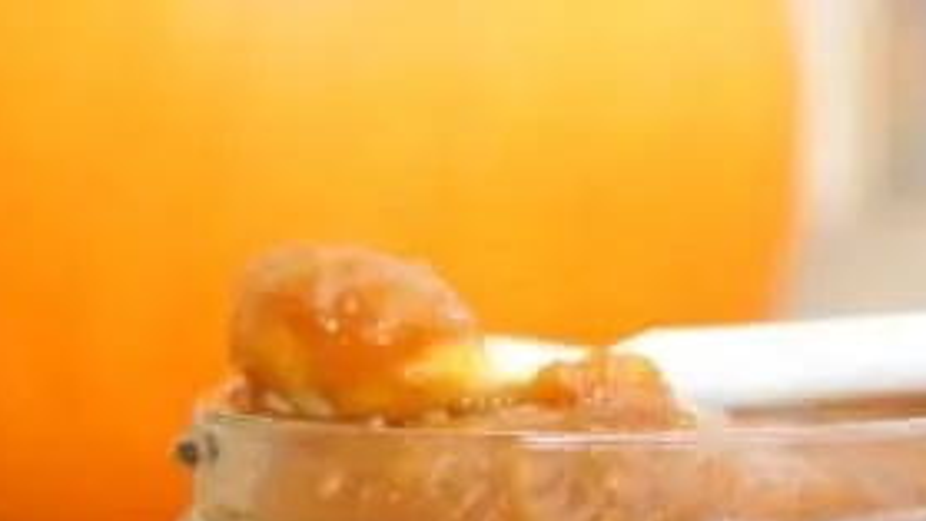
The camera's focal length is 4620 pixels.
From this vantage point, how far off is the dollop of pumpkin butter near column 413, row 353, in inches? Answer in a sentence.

The dollop of pumpkin butter near column 413, row 353 sits 14 in from the camera.

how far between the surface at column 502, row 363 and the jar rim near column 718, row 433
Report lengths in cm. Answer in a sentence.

The 3D distance between the surface at column 502, row 363 and the jar rim near column 718, row 433 comes to 2 cm.

